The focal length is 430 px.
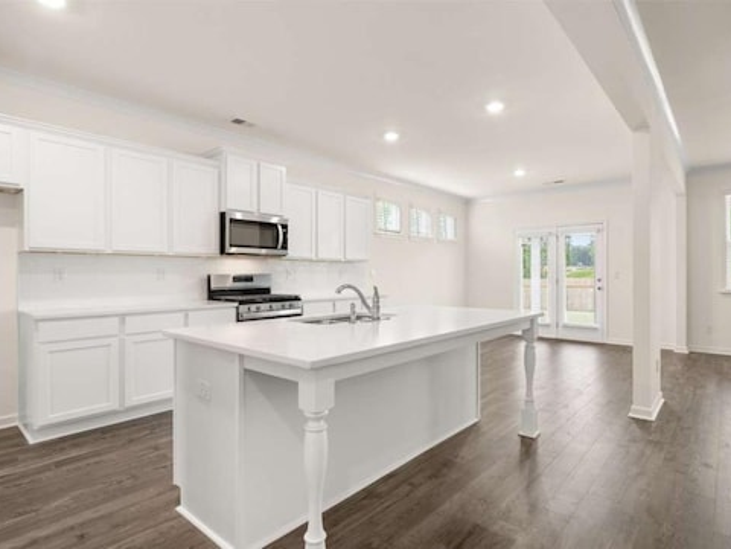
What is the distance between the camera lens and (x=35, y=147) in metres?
3.19

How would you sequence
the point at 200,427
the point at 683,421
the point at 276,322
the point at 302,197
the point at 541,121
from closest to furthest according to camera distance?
the point at 200,427 → the point at 276,322 → the point at 683,421 → the point at 541,121 → the point at 302,197

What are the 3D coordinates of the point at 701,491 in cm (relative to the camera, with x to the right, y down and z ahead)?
(183, 118, 226)

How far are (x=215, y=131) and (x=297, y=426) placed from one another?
134 inches

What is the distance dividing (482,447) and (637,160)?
260 centimetres

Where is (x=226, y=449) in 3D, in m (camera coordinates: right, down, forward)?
(-0.60, 0.75, 1.88)

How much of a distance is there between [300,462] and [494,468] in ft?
4.05

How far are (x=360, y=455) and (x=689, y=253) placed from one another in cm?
610

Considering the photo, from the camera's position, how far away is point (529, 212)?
25.1 ft

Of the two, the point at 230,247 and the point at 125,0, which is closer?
the point at 125,0

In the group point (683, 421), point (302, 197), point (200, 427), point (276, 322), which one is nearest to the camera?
point (200, 427)

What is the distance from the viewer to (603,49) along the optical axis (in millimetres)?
2304

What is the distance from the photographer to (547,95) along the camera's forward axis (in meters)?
3.42

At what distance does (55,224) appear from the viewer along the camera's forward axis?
330 cm

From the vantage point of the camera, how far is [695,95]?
11.5ft

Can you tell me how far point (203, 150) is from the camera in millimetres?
4362

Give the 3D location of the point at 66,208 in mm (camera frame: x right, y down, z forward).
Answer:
(-2239, -497, 3338)

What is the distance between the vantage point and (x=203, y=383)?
203 centimetres

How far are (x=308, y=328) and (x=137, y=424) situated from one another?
6.56 ft

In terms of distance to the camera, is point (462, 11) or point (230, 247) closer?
point (462, 11)

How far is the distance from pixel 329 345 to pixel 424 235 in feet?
19.2

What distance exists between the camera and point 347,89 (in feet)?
11.2

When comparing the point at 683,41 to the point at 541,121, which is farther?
the point at 541,121
